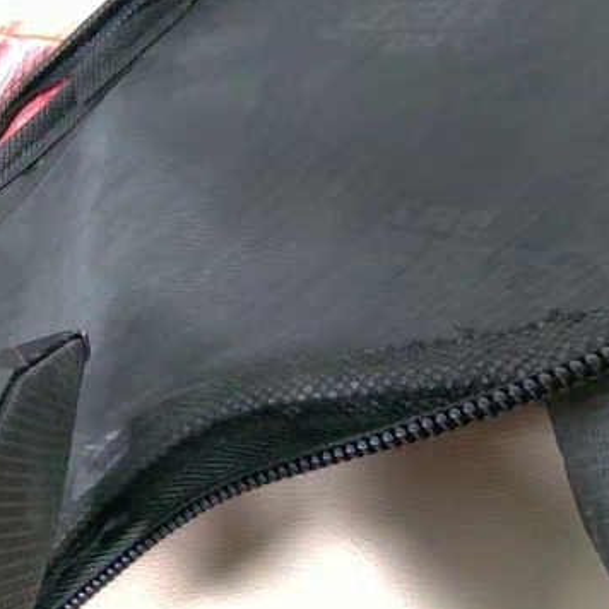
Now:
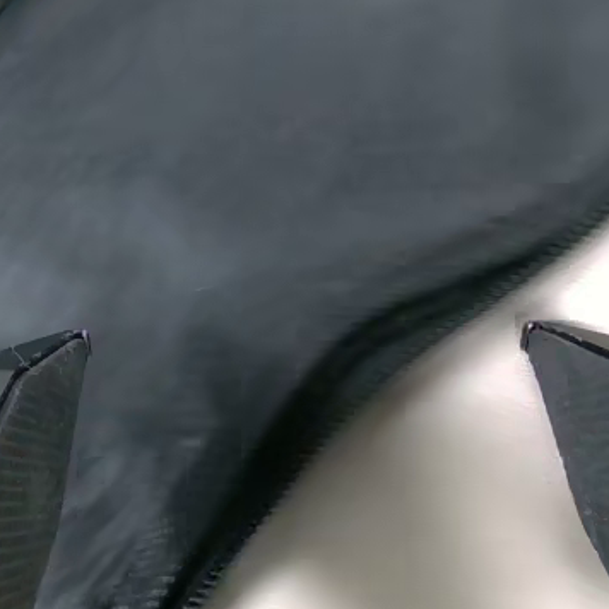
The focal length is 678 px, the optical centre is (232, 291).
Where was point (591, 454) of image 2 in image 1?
on the gripper
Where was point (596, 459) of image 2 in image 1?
on the gripper
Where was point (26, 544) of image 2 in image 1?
on the gripper
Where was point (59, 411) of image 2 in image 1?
on the gripper
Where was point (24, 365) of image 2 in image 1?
on the gripper
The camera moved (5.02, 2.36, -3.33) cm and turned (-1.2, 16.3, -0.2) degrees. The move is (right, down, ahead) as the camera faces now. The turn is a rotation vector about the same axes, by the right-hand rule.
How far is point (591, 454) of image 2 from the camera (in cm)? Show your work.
In image 1: it moves with the camera, so can't triangulate
Estimated depth: about 8.7 cm
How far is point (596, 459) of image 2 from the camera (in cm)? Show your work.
In image 1: it moves with the camera, so can't triangulate
Estimated depth: about 8.6 cm
